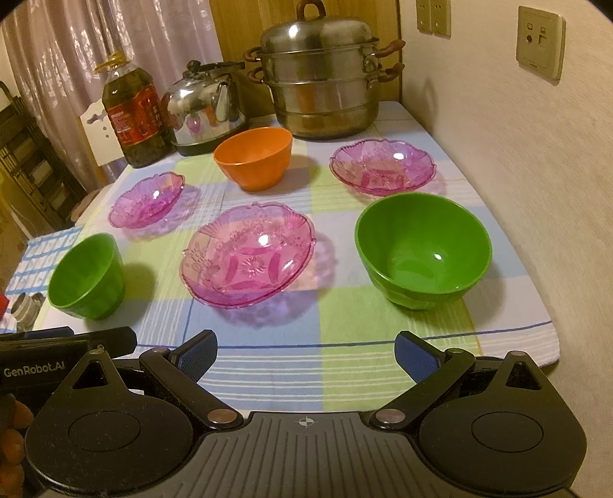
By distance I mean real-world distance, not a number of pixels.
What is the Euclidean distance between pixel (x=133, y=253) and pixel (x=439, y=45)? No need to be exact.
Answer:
The distance of pixel (x=133, y=253) from pixel (x=439, y=45) is about 0.76 meters.
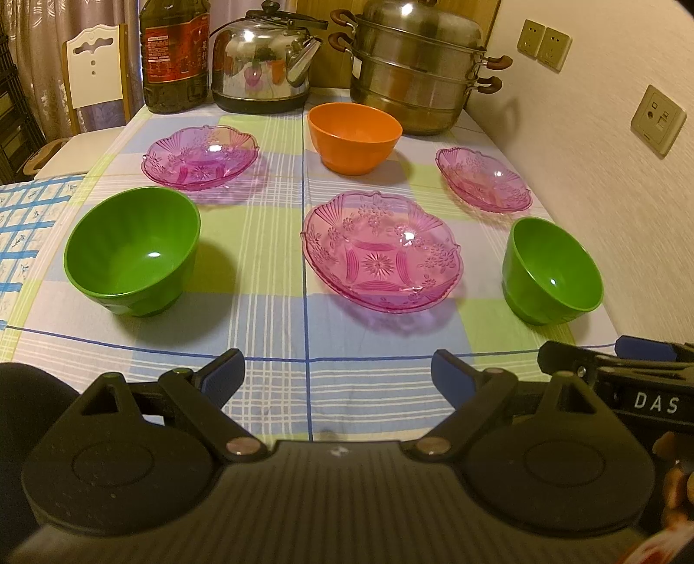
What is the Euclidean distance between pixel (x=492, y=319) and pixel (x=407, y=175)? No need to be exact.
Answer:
The distance of pixel (x=492, y=319) from pixel (x=407, y=175) is about 0.29 meters.
